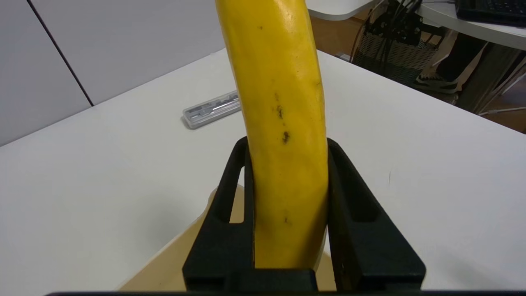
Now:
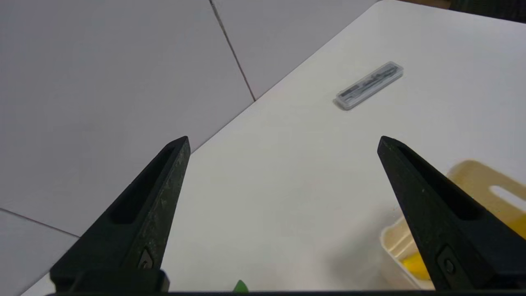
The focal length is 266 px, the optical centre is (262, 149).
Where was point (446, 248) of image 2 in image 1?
on the gripper
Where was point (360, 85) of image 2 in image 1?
[212, 104]
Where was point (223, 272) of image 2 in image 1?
out of view
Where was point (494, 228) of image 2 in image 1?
on the gripper
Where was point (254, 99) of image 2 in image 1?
[91, 104]
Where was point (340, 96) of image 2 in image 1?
[187, 112]
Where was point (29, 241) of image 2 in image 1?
out of view
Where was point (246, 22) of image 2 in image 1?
[71, 0]
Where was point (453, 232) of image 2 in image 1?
on the gripper
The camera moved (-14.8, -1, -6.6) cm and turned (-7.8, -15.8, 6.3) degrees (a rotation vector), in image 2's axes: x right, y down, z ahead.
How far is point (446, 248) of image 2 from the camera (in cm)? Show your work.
Same point in image 1: it moves with the camera, so can't triangulate
Estimated depth: about 7.9 cm
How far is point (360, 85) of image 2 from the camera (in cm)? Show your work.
Same point in image 1: (212, 104)
Lens distortion: small
Without the rotation = (212, 104) rotated by (7.8, 15.8, -6.3) degrees = (279, 68)
Disparity in x = 279 - 360 = -81 px
Pixels from centre = 279 - 262 = 17 px
Depth = (focal length * move right - pixels from centre * move ahead) / disparity = (266 * (-14.8) - 17 * (-6.6)) / (-81) = (-3936.8 - (-112.2)) / (-81) = -3824.6 / (-81) = 47.2 cm
